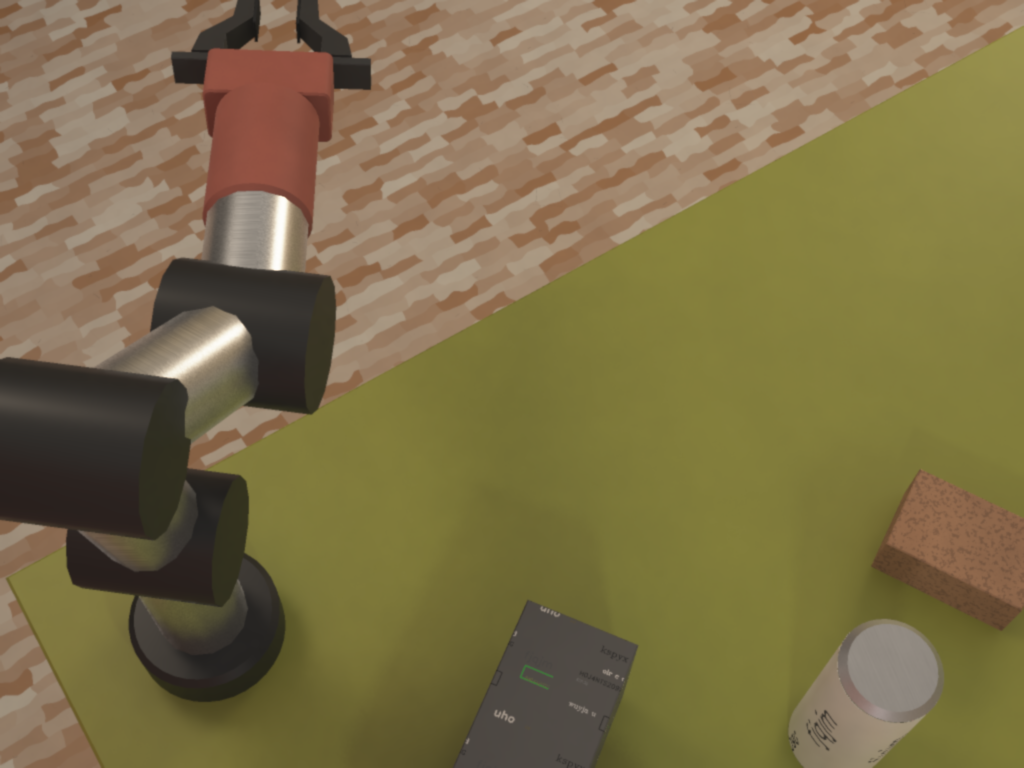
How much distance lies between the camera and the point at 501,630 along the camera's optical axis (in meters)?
0.82

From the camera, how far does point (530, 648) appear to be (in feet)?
2.35

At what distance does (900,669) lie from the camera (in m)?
0.68

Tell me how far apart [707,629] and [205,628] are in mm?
298

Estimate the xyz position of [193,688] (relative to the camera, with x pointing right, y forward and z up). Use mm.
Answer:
(-180, 769, -172)

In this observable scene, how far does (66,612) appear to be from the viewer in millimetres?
821

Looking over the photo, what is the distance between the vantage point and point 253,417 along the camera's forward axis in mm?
1688

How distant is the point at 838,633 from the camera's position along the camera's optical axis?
32.45 inches

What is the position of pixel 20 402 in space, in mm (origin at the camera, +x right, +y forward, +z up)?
(-192, 530, -7)

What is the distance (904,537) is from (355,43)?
4.593 feet

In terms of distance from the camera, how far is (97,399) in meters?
0.53

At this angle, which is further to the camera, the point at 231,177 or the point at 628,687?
the point at 628,687

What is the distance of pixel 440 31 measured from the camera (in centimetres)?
201.0

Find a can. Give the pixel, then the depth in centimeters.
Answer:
(866, 697), 66.8 centimeters

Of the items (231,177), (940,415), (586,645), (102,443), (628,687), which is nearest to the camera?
(102,443)

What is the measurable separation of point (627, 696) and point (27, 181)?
4.482ft

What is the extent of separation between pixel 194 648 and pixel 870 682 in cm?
36.8

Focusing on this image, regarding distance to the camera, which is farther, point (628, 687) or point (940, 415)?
point (940, 415)
